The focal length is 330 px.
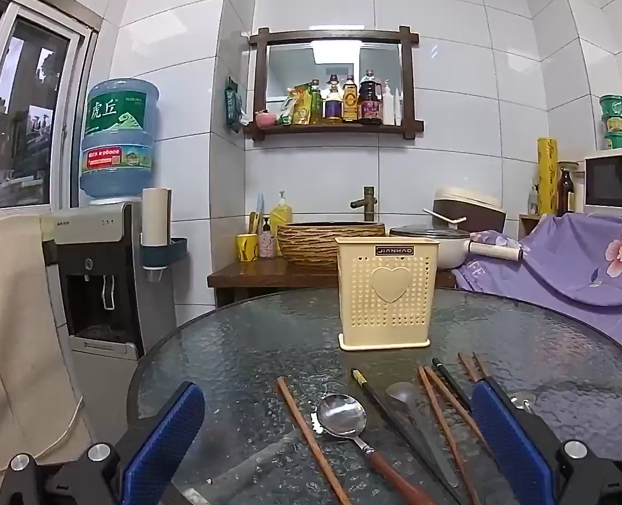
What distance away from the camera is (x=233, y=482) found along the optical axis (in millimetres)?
210

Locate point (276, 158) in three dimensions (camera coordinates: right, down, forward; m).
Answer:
(-0.157, -0.423, 1.450)

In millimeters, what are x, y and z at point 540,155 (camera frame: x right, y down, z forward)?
(1008, -468, 1187)

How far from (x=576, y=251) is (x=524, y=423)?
115.4 cm

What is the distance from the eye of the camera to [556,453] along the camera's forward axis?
0.176ft

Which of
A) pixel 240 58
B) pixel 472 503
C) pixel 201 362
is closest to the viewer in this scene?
pixel 472 503

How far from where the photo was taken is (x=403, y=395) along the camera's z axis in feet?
1.05

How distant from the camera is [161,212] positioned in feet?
2.92

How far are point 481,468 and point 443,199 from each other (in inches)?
45.21

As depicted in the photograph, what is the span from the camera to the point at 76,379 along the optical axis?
2.959ft

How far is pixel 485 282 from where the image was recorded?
3.074 feet

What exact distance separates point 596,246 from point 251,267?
120.5cm

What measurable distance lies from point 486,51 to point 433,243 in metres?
1.49

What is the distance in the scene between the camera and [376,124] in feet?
4.26

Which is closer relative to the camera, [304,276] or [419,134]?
[304,276]

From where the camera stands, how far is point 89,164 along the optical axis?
84.4cm

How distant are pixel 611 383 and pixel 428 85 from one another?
143.5cm

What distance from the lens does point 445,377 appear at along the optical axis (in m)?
0.36

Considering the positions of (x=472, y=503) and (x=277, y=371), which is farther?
(x=277, y=371)

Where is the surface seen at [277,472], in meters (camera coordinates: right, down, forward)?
(-0.031, 0.174, 0.223)

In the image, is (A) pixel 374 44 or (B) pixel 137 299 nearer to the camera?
(B) pixel 137 299

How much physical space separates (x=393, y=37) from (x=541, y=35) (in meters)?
0.84

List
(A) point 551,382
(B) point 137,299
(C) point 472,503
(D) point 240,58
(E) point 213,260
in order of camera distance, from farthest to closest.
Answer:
1. (D) point 240,58
2. (E) point 213,260
3. (B) point 137,299
4. (A) point 551,382
5. (C) point 472,503
